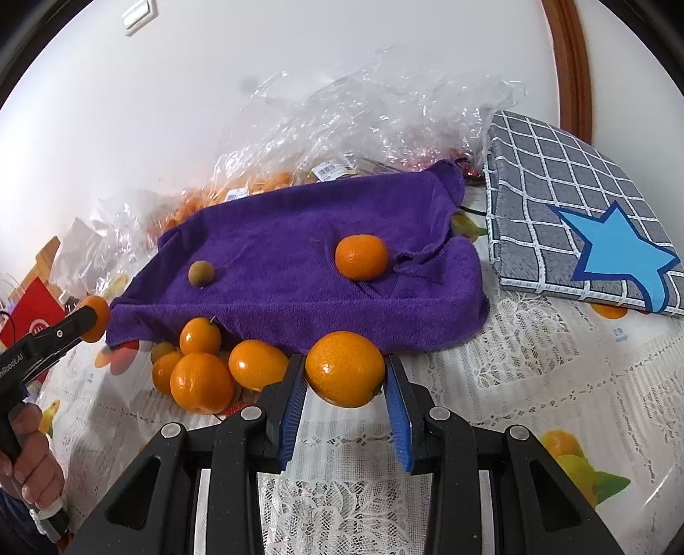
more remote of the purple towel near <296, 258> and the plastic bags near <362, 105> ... the plastic bags
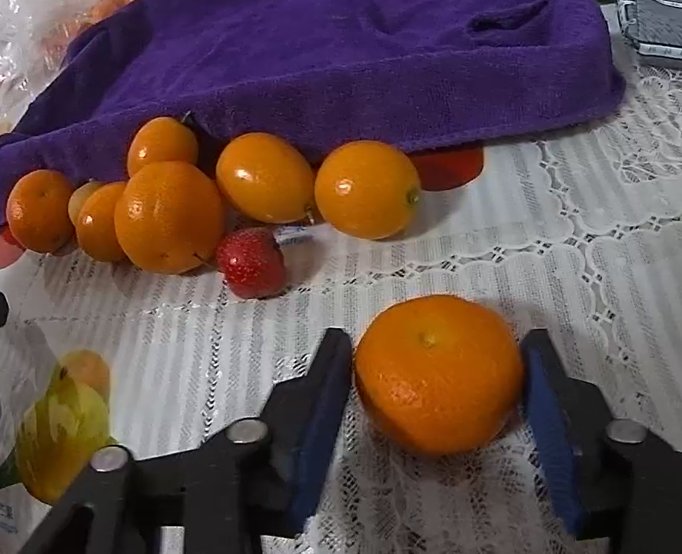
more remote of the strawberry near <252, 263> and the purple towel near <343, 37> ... the purple towel
